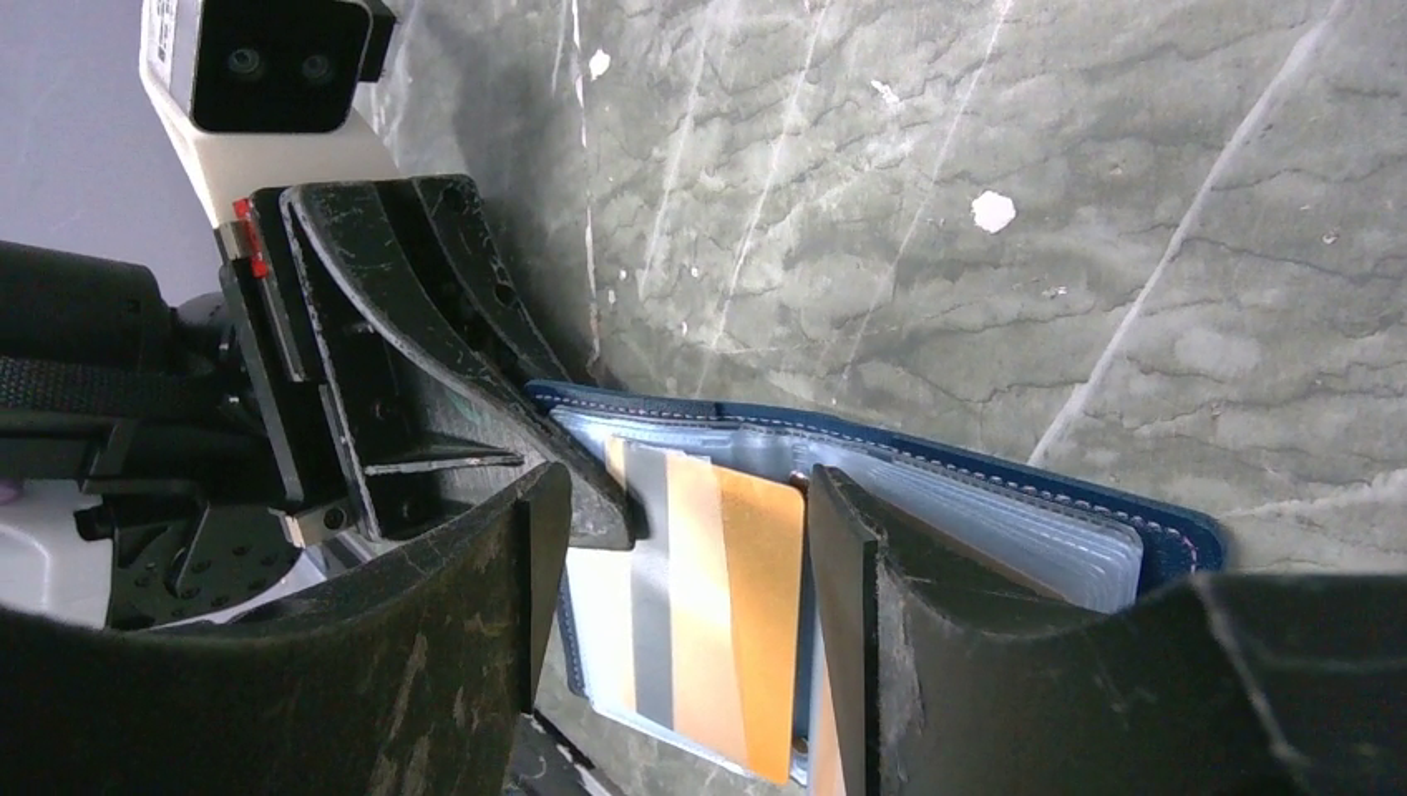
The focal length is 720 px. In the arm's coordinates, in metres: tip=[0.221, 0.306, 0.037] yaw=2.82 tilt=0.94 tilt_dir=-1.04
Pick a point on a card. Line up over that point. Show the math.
Card: pixel (681, 498)
Spot straight below the gripper: (740, 464)
Error right in the picture ≈ -0.015 m
Error up in the picture ≈ -0.012 m
Picture right, in the arm's axes = (cos(yaw), sin(yaw)) = (cos(2.82), sin(2.82)) = (-0.949, 0.316)
Picture up, in the arm's axes = (-sin(yaw), cos(yaw)) = (-0.316, -0.949)
Move = error right · picture right + error up · picture up = -0.015 · (-0.949, 0.316) + (-0.012) · (-0.316, -0.949) = (0.018, 0.007) m
New position = tip + move = (0.221, 0.306) + (0.018, 0.007) = (0.239, 0.313) m
Distance to move = √(0.018² + 0.007²) = 0.019 m
Lined up already (within 0.02 m)? 0.019 < 0.02, so yes
